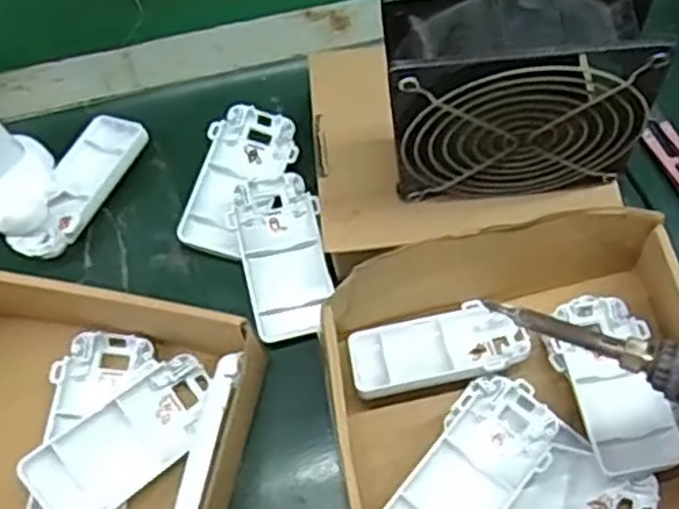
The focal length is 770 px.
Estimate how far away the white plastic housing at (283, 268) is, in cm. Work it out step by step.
Edge pixels: (267, 179), (300, 338)
True size ≈ 9.3 cm
Size in pixels = √((300 − 267)² + (338 − 179)²) = 162 px
Depth = focal length × true size / size in pixels = 770 × 9.3 / 162 = 44.2 cm
